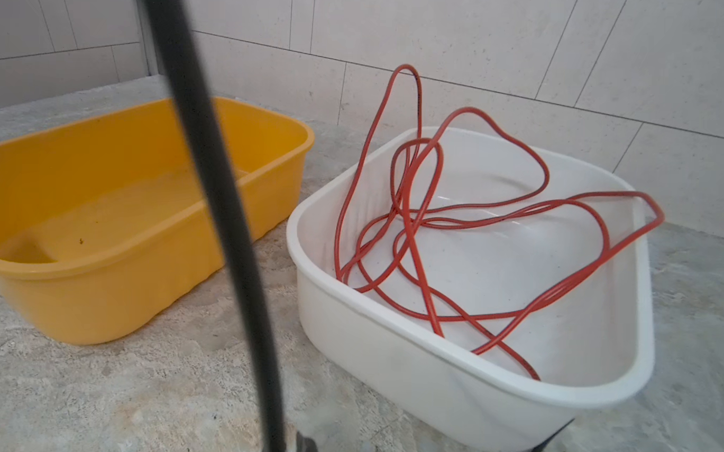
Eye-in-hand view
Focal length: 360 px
So how far away from us is the point at x=499, y=101 in this picture in mm? Number only.
Answer: 467
So how far away from us is the point at x=584, y=107 in this picture in mm? Number only.
Answer: 440
So how far away from us is the point at x=296, y=380 in this picture in mm? Number only.
Answer: 185
So how far away from us is the point at x=472, y=34 in this picture in mm? Number only.
Answer: 453
